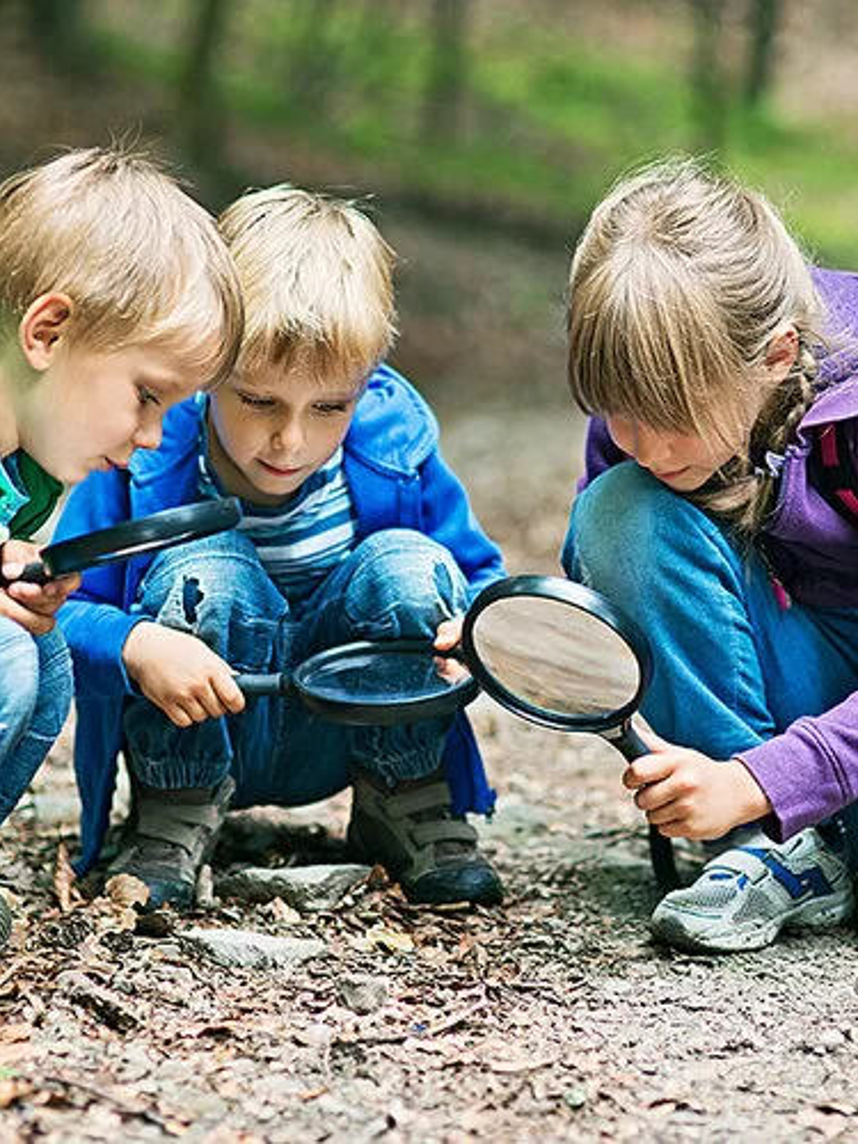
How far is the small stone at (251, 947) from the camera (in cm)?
283.4
